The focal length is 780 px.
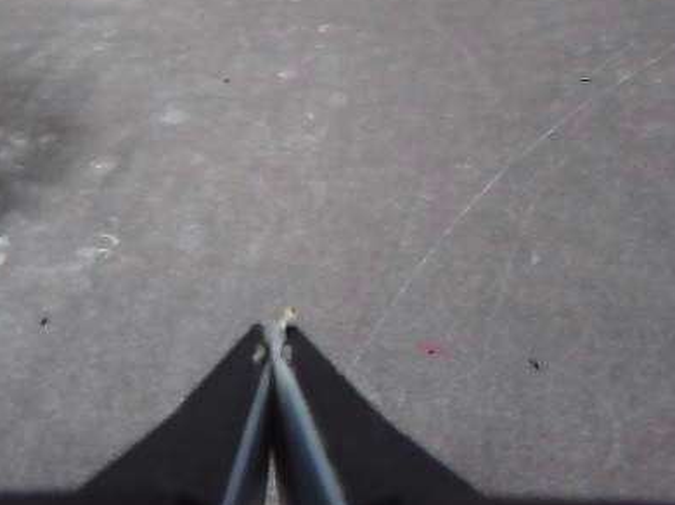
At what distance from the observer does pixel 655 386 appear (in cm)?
28.9

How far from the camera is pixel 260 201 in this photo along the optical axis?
38.8 centimetres

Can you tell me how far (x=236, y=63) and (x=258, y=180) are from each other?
0.156 meters

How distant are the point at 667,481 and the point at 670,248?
0.124 m

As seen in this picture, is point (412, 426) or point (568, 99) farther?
point (568, 99)

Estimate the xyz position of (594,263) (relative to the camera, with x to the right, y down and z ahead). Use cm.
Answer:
(10.8, 0.4, 34.2)

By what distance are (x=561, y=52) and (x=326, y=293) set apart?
283 millimetres

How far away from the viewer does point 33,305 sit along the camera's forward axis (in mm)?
329

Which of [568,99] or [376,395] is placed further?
[568,99]

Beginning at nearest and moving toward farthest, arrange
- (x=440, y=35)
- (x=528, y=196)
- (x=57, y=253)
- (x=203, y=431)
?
(x=203, y=431)
(x=57, y=253)
(x=528, y=196)
(x=440, y=35)

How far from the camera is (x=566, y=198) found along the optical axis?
38.3 cm

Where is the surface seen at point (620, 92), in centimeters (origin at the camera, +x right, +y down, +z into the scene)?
(16.5, -9.5, 46.9)

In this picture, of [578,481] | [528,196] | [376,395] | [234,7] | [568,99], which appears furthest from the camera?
[234,7]

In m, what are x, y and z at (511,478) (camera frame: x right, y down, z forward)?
(0.054, 0.071, 0.259)

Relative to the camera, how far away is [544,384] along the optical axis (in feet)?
0.951

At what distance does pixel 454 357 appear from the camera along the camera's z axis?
30.1 cm

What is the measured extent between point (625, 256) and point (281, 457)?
0.267 m

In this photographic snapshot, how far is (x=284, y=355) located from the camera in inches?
4.64

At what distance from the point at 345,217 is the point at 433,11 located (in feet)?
0.925

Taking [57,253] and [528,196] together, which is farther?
[528,196]

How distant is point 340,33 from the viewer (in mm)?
563

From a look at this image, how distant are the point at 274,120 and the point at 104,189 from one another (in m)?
0.112

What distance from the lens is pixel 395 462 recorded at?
0.088 m
